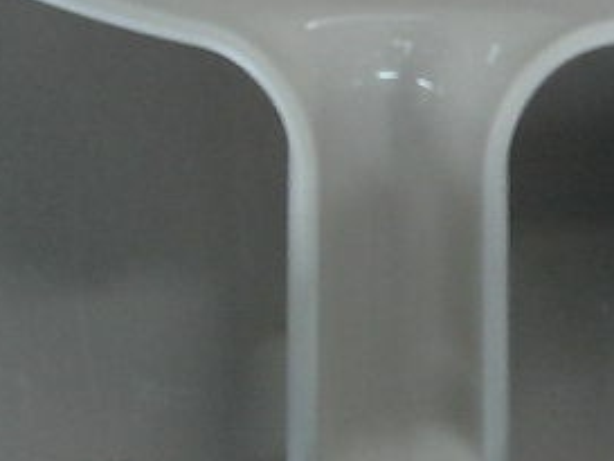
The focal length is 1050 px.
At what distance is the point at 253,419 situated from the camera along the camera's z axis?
0.749 ft

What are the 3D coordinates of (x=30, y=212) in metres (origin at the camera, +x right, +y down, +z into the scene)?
(-0.056, -0.004, 0.218)

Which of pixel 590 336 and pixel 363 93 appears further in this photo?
pixel 590 336

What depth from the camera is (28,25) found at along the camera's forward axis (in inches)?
8.19

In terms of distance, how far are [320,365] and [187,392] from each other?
0.07 metres

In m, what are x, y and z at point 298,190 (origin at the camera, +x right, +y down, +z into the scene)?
(-0.001, -0.006, 0.159)

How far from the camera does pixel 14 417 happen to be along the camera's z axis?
230 mm

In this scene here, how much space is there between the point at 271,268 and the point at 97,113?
1.85 inches

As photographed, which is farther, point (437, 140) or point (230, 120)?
point (230, 120)

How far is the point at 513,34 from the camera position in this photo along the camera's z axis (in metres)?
0.16

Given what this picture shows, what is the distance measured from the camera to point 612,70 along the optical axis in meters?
0.21

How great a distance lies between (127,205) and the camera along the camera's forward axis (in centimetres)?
21.7

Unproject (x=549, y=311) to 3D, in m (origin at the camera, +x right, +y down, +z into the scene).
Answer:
(0.051, 0.017, 0.220)

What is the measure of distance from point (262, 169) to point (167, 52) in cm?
3.0

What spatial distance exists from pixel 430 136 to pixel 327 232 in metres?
0.02

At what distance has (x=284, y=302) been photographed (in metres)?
0.22

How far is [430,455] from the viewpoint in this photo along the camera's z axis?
16.9 centimetres

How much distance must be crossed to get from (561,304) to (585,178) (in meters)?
0.03

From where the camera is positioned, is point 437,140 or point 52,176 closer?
point 437,140

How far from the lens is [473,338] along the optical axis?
0.547ft

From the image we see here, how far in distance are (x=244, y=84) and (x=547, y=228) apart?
0.07 meters
